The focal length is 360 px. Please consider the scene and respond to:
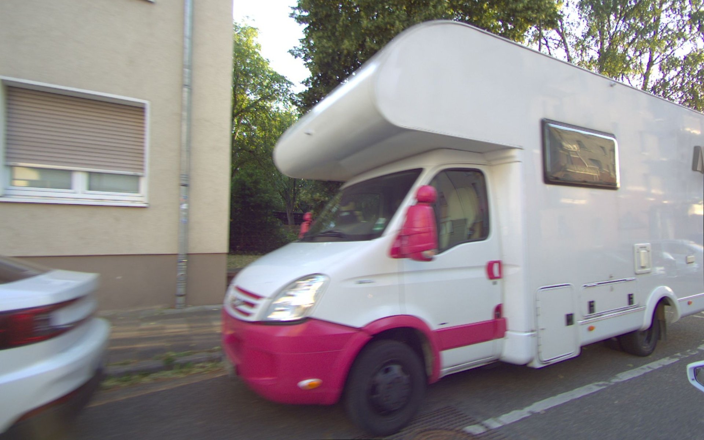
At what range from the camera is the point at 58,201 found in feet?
16.8

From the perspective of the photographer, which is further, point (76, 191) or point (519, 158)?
point (76, 191)

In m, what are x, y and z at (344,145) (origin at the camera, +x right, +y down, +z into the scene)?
(-0.09, -0.64, 3.11)

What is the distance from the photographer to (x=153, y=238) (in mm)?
5728

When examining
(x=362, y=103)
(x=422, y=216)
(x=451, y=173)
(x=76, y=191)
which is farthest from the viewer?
(x=76, y=191)

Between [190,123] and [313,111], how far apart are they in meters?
3.88

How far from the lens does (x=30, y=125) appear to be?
5158 millimetres

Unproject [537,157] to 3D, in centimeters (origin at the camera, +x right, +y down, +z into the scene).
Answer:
(178, -61, 351)

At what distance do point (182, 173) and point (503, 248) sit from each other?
505 cm

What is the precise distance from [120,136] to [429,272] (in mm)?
5430

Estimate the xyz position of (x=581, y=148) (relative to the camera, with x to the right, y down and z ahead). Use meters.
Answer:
(2.47, -0.78, 3.93)

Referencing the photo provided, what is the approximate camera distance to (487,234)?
3253mm

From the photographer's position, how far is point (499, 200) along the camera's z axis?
320 cm

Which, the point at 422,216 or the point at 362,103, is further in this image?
the point at 422,216

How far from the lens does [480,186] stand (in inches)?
130

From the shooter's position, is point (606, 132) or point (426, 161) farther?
point (606, 132)

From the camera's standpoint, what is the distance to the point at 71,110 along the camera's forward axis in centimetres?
542

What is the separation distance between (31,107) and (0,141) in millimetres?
600

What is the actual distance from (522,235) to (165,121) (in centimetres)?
544

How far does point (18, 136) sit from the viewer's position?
16.8 feet

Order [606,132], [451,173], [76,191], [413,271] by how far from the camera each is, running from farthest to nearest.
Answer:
[76,191] → [606,132] → [451,173] → [413,271]

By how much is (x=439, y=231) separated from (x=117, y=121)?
5.30 metres

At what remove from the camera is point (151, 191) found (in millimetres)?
5690
